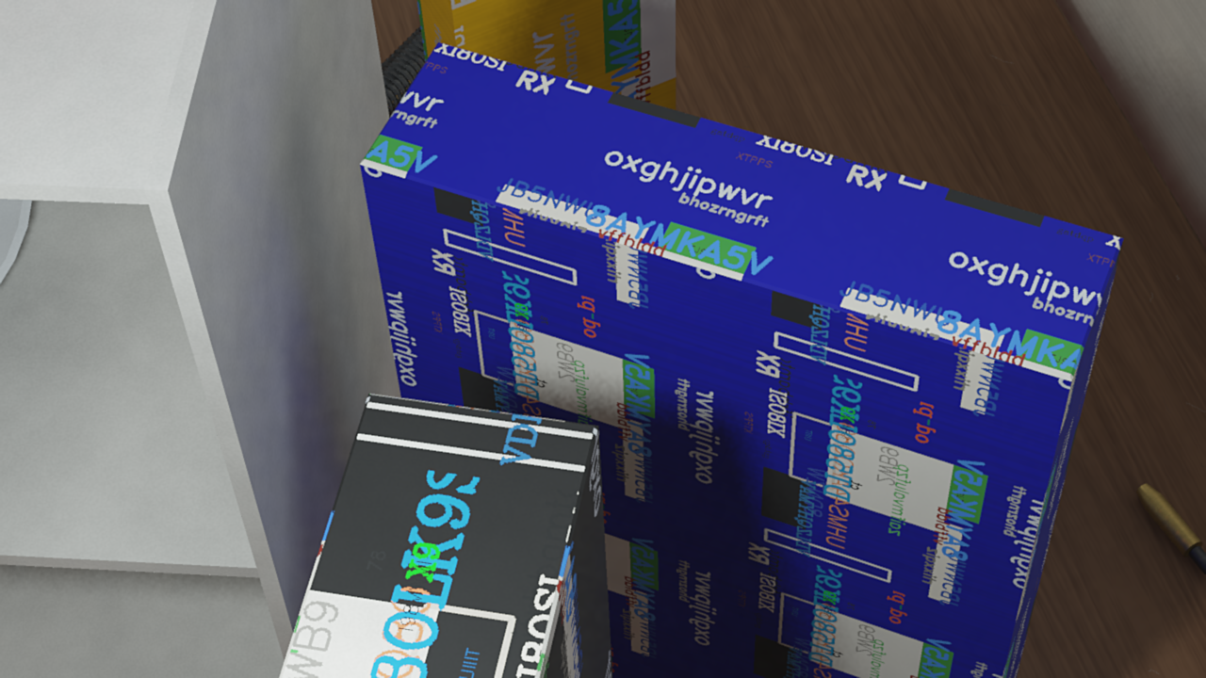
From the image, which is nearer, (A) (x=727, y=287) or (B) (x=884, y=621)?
(A) (x=727, y=287)

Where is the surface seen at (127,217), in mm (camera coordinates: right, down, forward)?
(-156, -40, 728)

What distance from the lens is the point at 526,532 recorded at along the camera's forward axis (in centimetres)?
51.0

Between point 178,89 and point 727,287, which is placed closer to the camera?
point 178,89

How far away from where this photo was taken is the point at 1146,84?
0.995 metres

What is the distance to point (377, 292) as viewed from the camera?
2.609 feet

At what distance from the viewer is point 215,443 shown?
673 mm

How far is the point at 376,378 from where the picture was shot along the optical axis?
80.1cm

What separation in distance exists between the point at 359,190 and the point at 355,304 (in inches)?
1.52

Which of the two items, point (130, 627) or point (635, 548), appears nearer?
point (635, 548)

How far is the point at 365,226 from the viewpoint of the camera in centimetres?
76.5

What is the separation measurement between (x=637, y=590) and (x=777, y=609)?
0.053m

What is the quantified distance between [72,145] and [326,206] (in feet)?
0.589

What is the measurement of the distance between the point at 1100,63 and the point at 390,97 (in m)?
0.334

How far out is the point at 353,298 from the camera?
750mm

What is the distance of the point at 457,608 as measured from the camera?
498mm

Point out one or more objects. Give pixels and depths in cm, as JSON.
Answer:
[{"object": "plug", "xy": [1172, 524], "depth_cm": 84.0}]

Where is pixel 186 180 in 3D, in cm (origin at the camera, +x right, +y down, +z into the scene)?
(-9.9, -3.8, 52.7)
